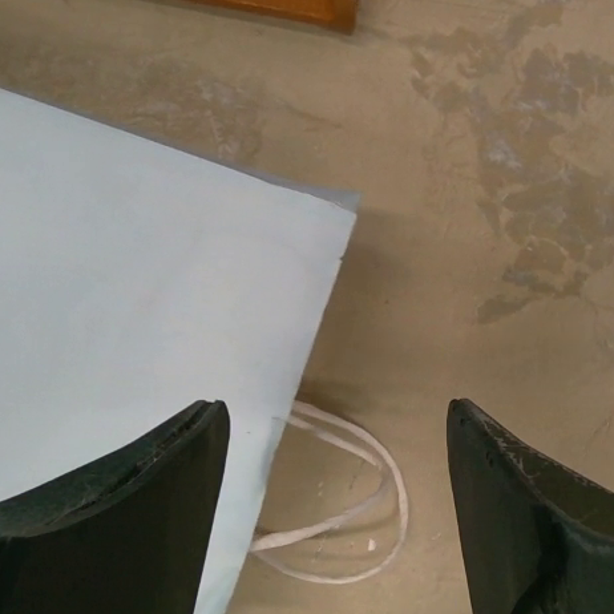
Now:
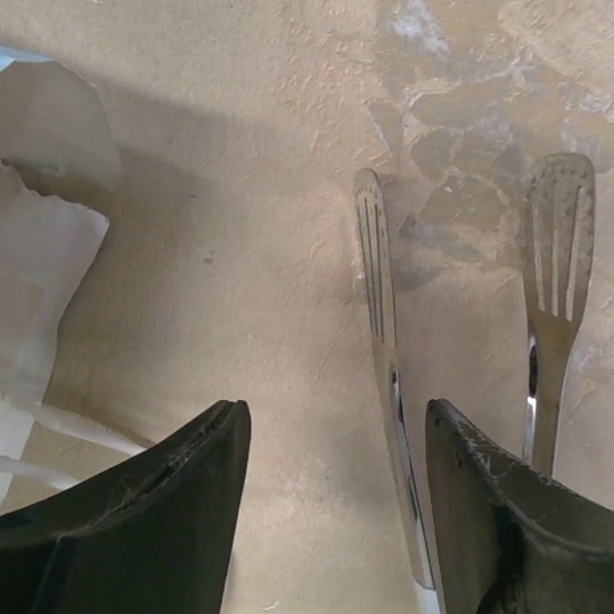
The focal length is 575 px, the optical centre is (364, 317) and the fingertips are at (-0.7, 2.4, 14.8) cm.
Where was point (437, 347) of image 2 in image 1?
[531, 350]
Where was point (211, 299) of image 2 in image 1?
[390, 325]
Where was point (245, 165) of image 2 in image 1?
[406, 243]
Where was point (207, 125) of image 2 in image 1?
[383, 221]
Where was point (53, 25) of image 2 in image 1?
[295, 170]
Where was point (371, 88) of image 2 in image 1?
[478, 192]
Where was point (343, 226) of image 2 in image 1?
[467, 276]
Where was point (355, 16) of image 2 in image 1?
[465, 152]
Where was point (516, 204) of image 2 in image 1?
[573, 254]
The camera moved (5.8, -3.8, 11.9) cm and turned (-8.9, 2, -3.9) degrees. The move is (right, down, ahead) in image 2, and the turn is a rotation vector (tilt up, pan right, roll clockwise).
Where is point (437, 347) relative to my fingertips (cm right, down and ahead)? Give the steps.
Same point in image 1: (531, 350)
Lens distortion: small
Corrected for the turn = (531, 350) rotated by (8.9, -2, 3.9) degrees = (510, 271)
Disparity in y = 271 − 347 = -76 px
Pixels from centre = 271 − 317 = -46 px
Depth = (focal length × move down − pixels from centre × move ahead) / disparity = (575 × (-3.8) − (-46) × 11.9) / (-76) = (-2185 − (-547.4)) / (-76) = -1637.6 / (-76) = 21.5 cm
Right of the camera = (x − centre x) × depth / focal length = (437 − 364) × 21.5 / 575 = 2.7 cm
Down from the camera = (y − centre y) × depth / focal length = (347 − 317) × 21.5 / 575 = 1.1 cm
From the fingertips = (right, down, depth) − fingertips = (2.7, 1.1, 21.5) − (-0.7, 2.4, 14.8) = (3.4, -1.3, 6.7) cm
Between the fingers? no
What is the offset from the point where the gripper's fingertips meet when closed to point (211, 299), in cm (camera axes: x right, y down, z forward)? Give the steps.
Same point in image 1: (390, 325)
Lens distortion: small
Corrected for the turn = (390, 325) rotated by (8.9, -2, 3.9) degrees = (372, 236)
Disparity in x = 372 − 211 = 161 px
Pixels from centre = 372 − 364 = 8 px
Depth = (focal length × move right − pixels from centre × move ahead) / disparity = (575 × 5.8 − 8 × 11.9) / 161 = (3335 − 95.2) / 161 = 3239.8 / 161 = 20.1 cm
Right of the camera = (x − centre x) × depth / focal length = (211 − 364) × 20.1 / 575 = -5.3 cm
Down from the camera = (y − centre y) × depth / focal length = (299 − 317) × 20.1 / 575 = -0.6 cm
From the fingertips = (right, down, depth) − fingertips = (-5.3, -0.6, 20.1) − (-0.7, 2.4, 14.8) = (-4.6, -3.0, 5.3) cm
Between the fingers? no
